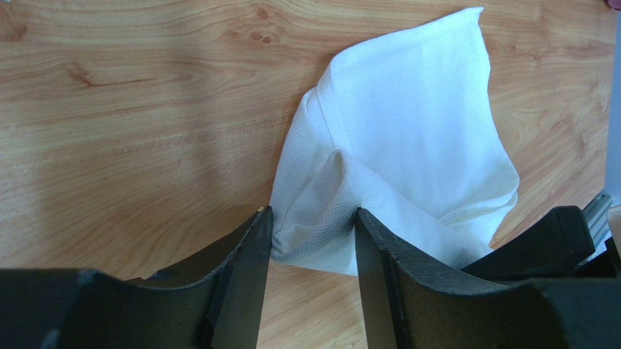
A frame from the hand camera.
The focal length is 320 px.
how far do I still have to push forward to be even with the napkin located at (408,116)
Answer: About 9 centimeters.
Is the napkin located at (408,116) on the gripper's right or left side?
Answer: Right.
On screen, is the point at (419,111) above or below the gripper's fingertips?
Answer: Above.
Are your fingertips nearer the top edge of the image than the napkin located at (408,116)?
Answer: No.
